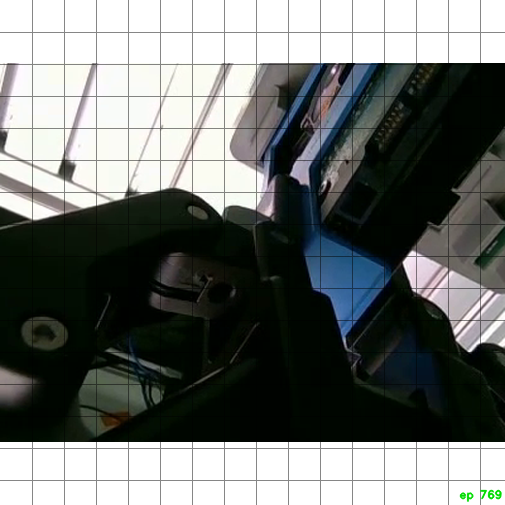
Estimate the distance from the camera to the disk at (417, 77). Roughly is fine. 112 mm
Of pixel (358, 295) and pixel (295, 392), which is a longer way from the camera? pixel (358, 295)
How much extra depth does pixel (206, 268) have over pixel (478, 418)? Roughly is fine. 25 mm
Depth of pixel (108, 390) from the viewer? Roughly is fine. 1355 mm
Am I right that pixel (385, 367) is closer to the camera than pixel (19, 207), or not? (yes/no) yes
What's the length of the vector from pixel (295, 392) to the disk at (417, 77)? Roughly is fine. 79 mm
